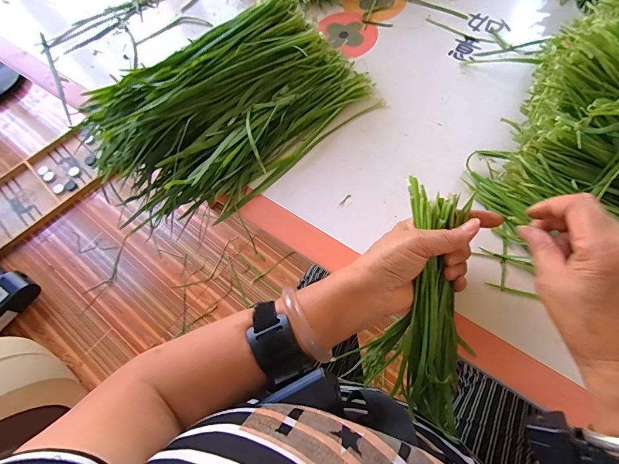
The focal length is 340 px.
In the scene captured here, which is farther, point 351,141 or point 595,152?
point 351,141

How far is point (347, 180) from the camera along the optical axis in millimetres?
413

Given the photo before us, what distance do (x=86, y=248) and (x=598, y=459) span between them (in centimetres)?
142.1

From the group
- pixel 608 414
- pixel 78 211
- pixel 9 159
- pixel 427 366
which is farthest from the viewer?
pixel 9 159

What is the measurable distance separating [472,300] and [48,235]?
56.33 inches

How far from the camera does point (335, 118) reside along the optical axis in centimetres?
44.7

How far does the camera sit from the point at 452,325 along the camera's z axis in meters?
0.32

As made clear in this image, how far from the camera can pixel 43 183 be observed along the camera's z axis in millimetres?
1380

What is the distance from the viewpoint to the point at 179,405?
26.0 cm

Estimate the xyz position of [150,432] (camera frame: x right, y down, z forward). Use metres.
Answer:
(-0.109, 0.140, 0.245)

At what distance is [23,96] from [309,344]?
1.92 metres

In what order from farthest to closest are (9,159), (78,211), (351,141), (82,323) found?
1. (9,159)
2. (78,211)
3. (82,323)
4. (351,141)

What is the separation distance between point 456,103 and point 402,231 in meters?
0.24

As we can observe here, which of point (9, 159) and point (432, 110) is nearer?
point (432, 110)

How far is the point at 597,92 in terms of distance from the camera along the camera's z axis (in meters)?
0.29

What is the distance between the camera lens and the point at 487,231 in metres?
0.36

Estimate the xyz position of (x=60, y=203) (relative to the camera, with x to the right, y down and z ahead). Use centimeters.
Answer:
(-89.2, -10.2, 133.3)

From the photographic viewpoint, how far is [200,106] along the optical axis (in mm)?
423

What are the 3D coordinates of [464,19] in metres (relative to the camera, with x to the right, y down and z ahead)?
(0.234, -0.318, 0.508)

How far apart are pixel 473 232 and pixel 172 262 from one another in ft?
3.56

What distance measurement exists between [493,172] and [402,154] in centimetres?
10.7

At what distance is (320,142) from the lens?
0.44 metres

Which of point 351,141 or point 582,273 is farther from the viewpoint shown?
point 351,141
